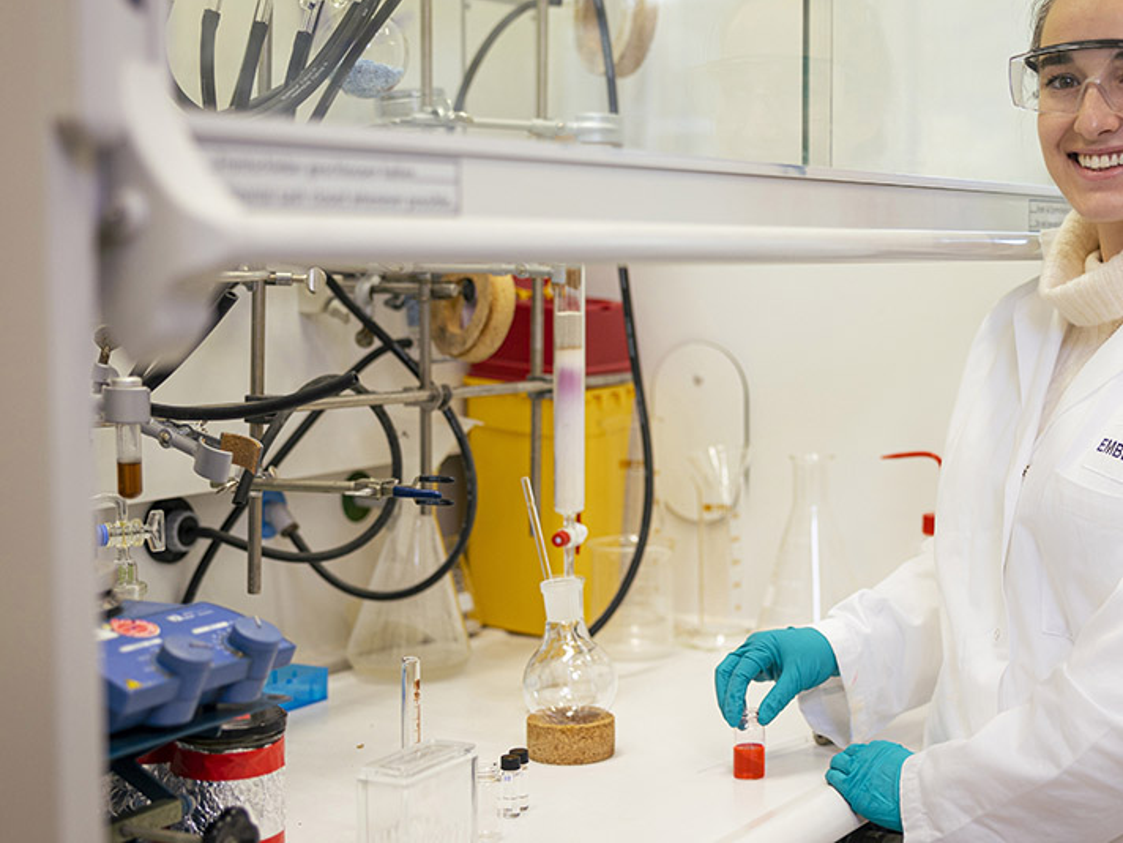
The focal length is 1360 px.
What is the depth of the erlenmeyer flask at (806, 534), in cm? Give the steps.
Opposite edges: (823, 453), (787, 627)
Actual size ≈ 23.6 cm
Size in pixels = √((823 − 787)² + (627 − 453)²) = 178 px
Distance = focal length × actual size / size in pixels = 1360 × 23.6 / 178 = 180.3 cm
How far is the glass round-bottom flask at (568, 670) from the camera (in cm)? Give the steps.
Opposite edges: (570, 576), (568, 765)
Actual size ≈ 20.2 cm
Size in pixels = √((570 − 568)² + (765 − 576)²) = 189 px
Distance = focal length × actual size / size in pixels = 1360 × 20.2 / 189 = 145.4 cm
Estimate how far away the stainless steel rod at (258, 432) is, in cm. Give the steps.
Opposite edges: (258, 279), (254, 596)
Actual size ≈ 33.6 cm
Size in pixels = √((258 − 254)² + (596 − 279)²) = 317 px
Distance = focal length × actual size / size in pixels = 1360 × 33.6 / 317 = 144.2 cm
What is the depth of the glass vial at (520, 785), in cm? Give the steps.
Opposite edges: (518, 747), (520, 814)
Actual size ≈ 6.2 cm
Size in pixels = √((520 − 518)² + (814 − 747)²) = 67 px
Distance = focal length × actual size / size in pixels = 1360 × 6.2 / 67 = 125.9 cm
